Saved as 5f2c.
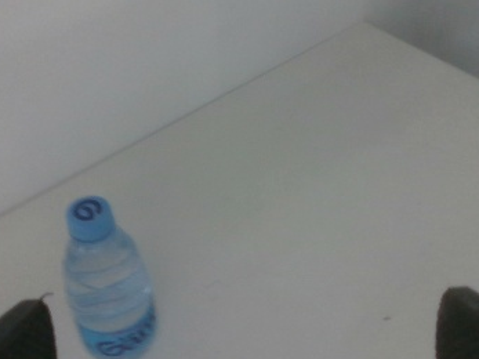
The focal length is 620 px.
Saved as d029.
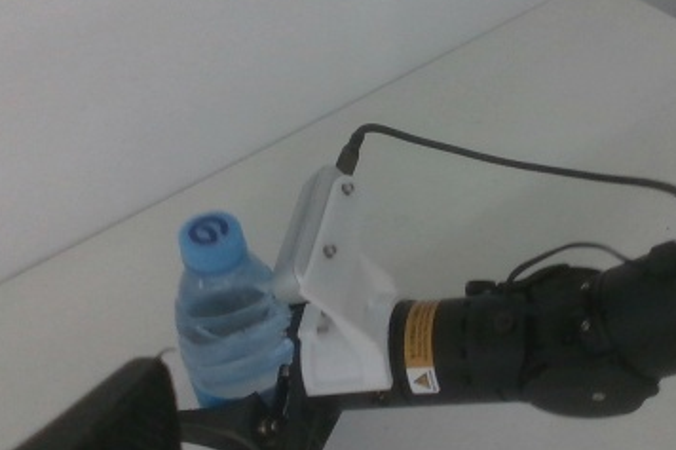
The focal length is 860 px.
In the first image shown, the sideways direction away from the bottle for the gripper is right.
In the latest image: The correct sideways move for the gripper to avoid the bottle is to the right.
